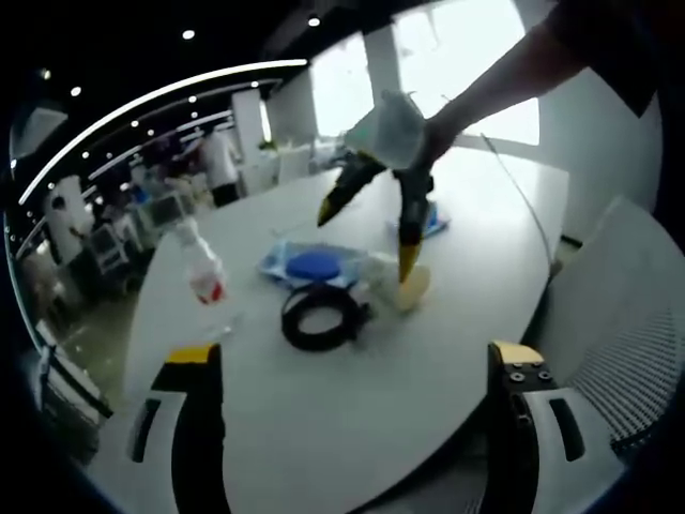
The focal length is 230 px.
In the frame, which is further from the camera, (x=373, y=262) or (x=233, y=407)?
(x=373, y=262)

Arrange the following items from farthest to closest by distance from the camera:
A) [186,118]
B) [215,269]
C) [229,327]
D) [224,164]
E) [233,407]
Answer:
[186,118]
[224,164]
[229,327]
[215,269]
[233,407]

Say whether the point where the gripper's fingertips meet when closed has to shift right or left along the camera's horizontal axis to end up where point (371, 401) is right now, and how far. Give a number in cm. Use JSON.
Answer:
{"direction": "right", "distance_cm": 2.3}

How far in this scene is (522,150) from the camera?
162.3cm

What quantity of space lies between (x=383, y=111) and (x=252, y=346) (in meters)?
0.332

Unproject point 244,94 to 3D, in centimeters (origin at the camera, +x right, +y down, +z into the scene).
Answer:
(-261.1, -380.4, 409.9)

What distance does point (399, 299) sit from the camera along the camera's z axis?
0.288 m

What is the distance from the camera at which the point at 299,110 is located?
4.317 m

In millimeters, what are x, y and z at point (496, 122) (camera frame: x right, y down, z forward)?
(1462, -1316, 1704)

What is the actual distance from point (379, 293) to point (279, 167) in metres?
1.549

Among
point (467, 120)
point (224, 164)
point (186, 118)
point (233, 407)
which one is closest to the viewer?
point (233, 407)

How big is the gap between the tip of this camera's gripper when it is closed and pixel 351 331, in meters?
0.165

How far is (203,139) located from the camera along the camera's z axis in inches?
79.07

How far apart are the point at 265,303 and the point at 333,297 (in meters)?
0.120

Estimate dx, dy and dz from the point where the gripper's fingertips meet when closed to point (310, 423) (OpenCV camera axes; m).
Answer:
(-0.040, 0.124, 0.057)

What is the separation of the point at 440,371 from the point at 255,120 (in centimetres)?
597.0

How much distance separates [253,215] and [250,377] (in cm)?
64.0

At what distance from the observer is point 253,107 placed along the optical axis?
14.283ft

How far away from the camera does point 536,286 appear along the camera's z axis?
0.286m

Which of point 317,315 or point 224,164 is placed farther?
point 224,164

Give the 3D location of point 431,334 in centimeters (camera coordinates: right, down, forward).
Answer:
(10.0, 10.4, 26.3)

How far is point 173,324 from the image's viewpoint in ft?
1.024

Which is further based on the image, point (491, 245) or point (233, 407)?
point (491, 245)

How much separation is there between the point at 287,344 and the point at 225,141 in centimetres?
274.5

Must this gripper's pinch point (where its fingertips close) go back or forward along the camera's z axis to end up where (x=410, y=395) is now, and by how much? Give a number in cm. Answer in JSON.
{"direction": "forward", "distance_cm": 7.3}

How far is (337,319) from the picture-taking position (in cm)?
30.9

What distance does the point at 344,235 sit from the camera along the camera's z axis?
0.531 metres
